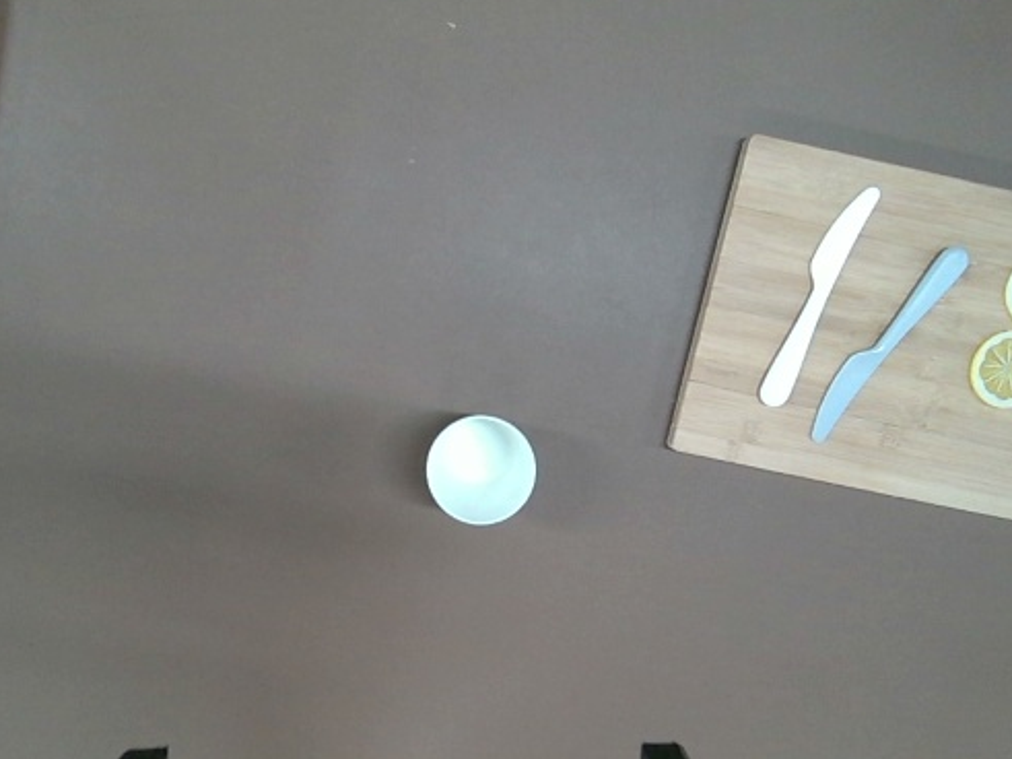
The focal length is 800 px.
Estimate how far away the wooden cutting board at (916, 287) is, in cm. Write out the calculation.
Physical span ≈ 24.2 cm
Opposite edges: (871, 492), (941, 176)
Span in the image = √((941 - 871)² + (492 - 176)²) = 324 px
Distance = focal length × physical span / span in the image = 800 × 24.2 / 324 = 59.8 cm
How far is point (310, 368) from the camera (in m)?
0.623
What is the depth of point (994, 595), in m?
0.657
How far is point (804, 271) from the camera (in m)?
0.595
